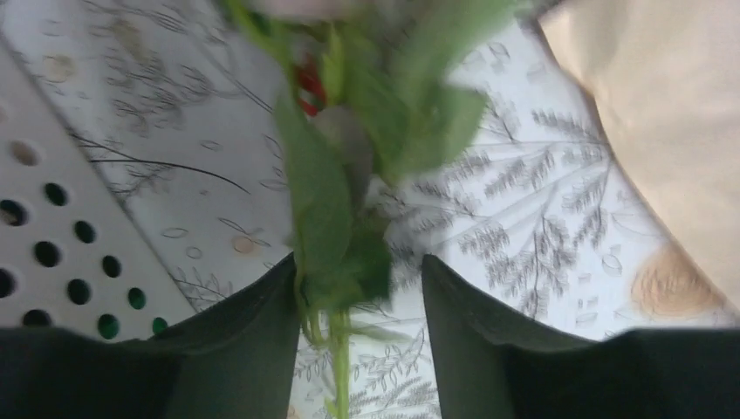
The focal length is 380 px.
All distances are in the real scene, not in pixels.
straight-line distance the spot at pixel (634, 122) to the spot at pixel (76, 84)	19cm
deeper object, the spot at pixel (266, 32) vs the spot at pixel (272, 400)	the spot at pixel (266, 32)
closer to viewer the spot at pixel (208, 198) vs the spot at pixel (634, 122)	the spot at pixel (634, 122)
